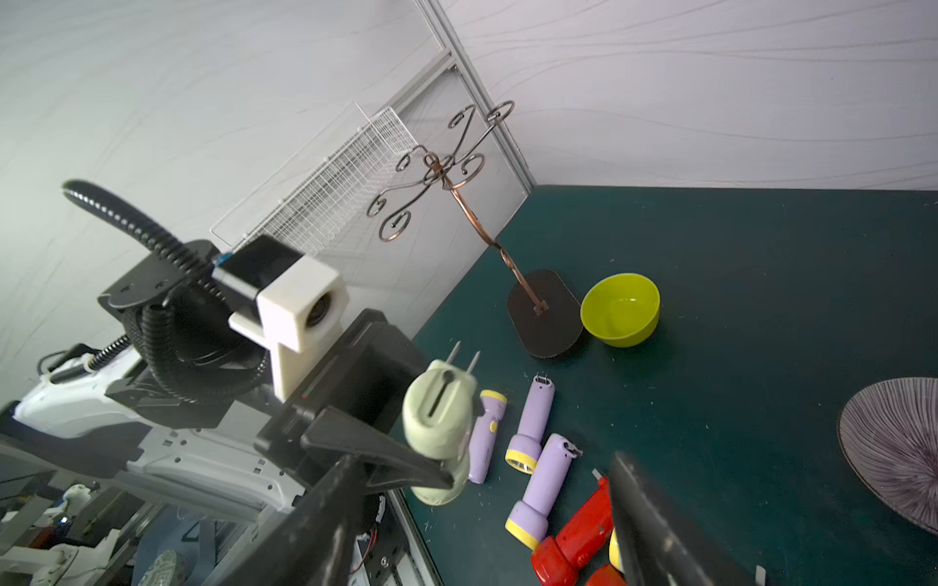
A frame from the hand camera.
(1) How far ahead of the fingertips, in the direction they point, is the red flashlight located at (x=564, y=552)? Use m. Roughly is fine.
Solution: Roughly 0.13 m ahead of the tips.
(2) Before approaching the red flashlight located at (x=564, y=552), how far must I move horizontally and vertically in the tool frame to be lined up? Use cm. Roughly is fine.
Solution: You'd move 9 cm right and 31 cm down.
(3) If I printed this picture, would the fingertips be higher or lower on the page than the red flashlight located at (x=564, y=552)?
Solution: The fingertips are higher in the picture.
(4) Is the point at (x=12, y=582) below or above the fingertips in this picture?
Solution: The point at (x=12, y=582) appears below the fingertips in the picture.
